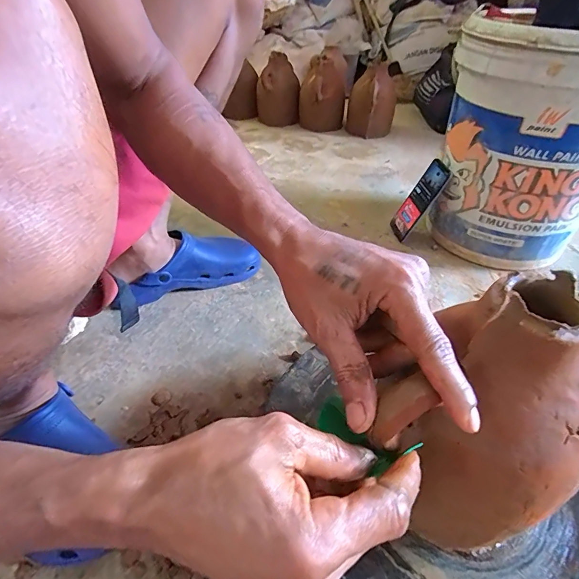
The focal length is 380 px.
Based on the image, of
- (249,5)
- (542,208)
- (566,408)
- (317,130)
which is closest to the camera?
(566,408)

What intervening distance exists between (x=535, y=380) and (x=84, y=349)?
21.87 inches

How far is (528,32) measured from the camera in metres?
0.501

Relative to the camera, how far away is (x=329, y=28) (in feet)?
5.224

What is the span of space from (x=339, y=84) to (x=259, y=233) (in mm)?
1093

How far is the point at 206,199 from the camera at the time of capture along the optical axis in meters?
0.329

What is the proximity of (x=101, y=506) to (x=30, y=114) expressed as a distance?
0.561 ft

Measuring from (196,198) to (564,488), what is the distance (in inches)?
13.25

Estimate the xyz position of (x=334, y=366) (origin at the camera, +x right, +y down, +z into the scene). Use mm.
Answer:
(28, 47, 233)

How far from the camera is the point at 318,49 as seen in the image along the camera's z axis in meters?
1.467

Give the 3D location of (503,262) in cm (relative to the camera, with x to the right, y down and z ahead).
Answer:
(39.4, -5.0, 70.5)

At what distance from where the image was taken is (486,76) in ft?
1.961

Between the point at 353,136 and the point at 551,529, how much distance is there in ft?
3.663

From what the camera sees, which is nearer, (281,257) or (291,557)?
(291,557)

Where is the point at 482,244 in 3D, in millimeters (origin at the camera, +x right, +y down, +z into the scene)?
(357, -83, 709)

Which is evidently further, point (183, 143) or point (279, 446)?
point (183, 143)

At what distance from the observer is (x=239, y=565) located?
0.168 metres

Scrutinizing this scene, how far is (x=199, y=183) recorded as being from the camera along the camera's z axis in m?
0.324

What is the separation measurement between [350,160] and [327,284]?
929 mm

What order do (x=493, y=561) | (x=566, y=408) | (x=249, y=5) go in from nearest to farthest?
(x=566, y=408)
(x=493, y=561)
(x=249, y=5)

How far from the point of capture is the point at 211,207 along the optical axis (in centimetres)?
32.8

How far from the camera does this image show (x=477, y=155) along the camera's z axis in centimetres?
63.6
